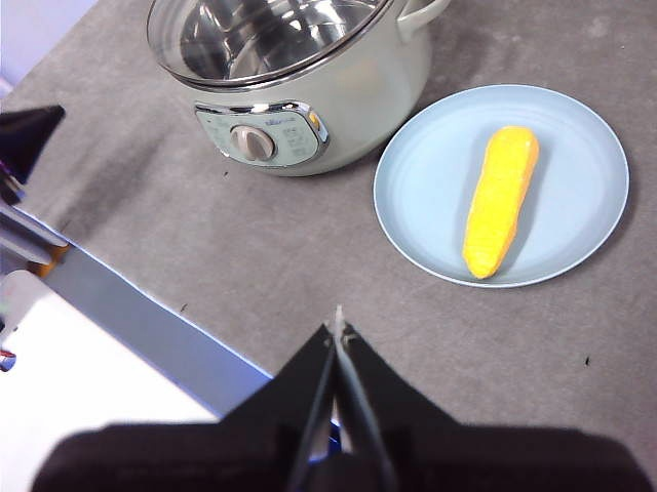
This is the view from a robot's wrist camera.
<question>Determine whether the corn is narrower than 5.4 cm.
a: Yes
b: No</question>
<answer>a: Yes</answer>
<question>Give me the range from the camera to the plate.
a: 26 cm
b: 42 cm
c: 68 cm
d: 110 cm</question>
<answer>b: 42 cm</answer>
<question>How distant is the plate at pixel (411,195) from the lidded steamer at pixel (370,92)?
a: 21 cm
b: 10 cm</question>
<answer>b: 10 cm</answer>
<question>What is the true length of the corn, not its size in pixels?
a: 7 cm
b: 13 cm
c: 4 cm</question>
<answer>b: 13 cm</answer>
